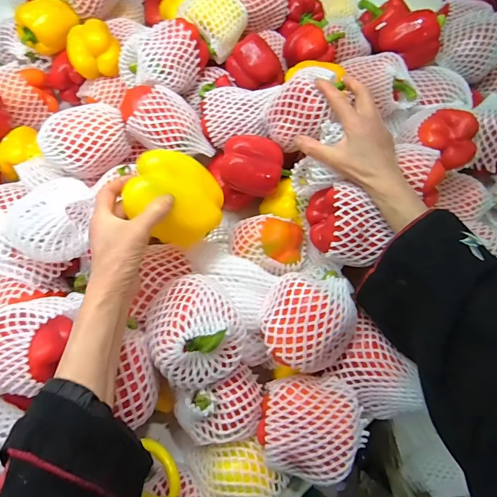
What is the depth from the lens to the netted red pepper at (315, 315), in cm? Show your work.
Edges: (312, 270), (311, 373)
Actual size parallel to the image plane ≈ 11.5 cm
Size in pixels = sqrt((312 - 311)^2 + (373 - 270)^2) = 103 px
Focal length ≈ 350 px
Distance = focal length * actual size / size in pixels = 350 * 11.5 / 103 = 39.1 cm
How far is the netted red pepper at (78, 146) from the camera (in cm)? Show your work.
Edges: (37, 142), (130, 142)
Actual size parallel to the image plane ≈ 12.7 cm
Size in pixels = 130 - 37 = 93 px
Distance = focal length * actual size / size in pixels = 350 * 12.7 / 93 = 47.8 cm
